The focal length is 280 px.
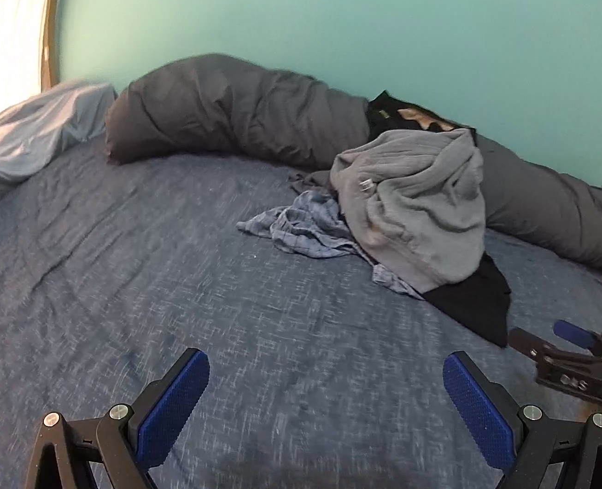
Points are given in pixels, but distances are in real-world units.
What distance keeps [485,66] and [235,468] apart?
1.081 metres

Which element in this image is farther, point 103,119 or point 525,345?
point 103,119

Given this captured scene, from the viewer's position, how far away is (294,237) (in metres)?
0.397

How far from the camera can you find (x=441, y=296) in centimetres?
36.8

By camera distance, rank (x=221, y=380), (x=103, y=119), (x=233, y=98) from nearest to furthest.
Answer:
(x=221, y=380)
(x=233, y=98)
(x=103, y=119)

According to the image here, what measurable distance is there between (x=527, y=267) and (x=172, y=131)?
2.745 feet

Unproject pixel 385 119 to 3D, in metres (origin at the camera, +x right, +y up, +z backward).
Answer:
(0.189, 0.292, -0.594)

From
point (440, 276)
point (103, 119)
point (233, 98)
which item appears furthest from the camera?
point (103, 119)

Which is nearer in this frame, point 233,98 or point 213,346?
point 213,346

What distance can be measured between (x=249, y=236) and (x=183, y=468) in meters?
0.318

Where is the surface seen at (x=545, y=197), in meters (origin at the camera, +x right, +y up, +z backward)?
(0.627, 0.139, -0.530)

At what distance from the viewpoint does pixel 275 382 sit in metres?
0.251

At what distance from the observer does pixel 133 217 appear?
421 mm

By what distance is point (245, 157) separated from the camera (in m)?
0.616

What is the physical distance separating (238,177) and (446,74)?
69.6 cm

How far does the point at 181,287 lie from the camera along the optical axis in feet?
1.068

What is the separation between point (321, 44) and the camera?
716 mm

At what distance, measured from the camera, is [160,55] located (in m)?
0.787

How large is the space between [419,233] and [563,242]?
21.34 inches

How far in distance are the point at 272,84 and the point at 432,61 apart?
50.0 cm

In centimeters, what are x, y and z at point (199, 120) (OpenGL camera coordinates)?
(-21.9, 26.3, -53.8)

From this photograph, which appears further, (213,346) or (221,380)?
(213,346)

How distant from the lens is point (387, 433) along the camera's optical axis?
0.219 metres
